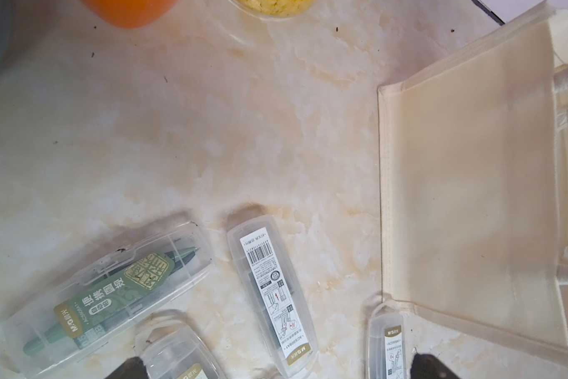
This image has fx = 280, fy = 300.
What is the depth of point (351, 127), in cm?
30.1
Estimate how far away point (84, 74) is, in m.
0.20
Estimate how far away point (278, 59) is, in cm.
26.8
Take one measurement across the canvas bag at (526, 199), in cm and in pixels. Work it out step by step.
Physical size ≈ 22.8 cm
Edge pixels: (526, 12), (526, 352)
Size in pixels = 352 − 12 = 340 px
